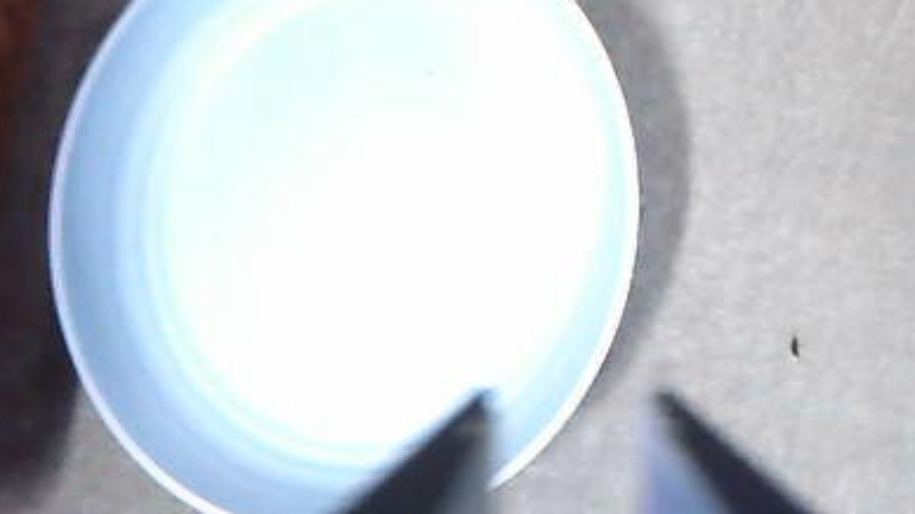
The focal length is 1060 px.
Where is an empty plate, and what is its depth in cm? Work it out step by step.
Location: (343, 199)
Edges: (53, 282), (630, 131)
Apparent size = √((630 - 53)² + (282 - 131)²) = 596 px
Actual size ≈ 18.4 cm
Depth = focal length · actual size / apparent size = 1060 · 18.4 / 596 = 32.7 cm
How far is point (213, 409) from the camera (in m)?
0.340
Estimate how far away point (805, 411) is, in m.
0.303
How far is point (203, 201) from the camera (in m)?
0.358
